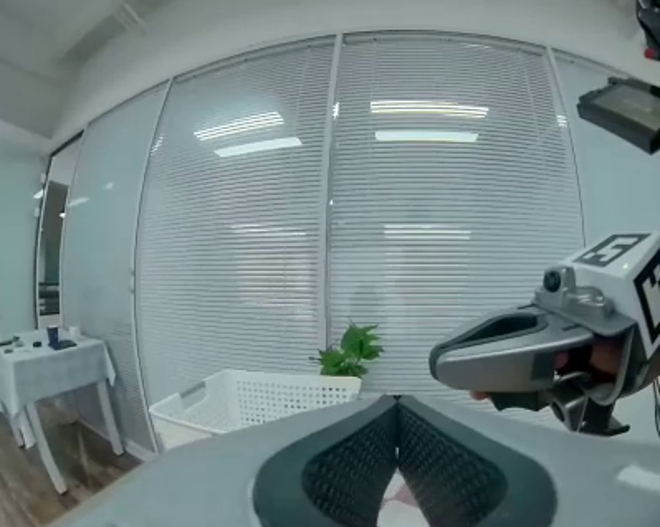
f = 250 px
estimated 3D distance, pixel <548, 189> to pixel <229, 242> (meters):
1.37
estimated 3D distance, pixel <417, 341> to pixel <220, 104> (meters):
1.49
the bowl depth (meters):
Bowl not visible.
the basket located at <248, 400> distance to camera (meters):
0.57
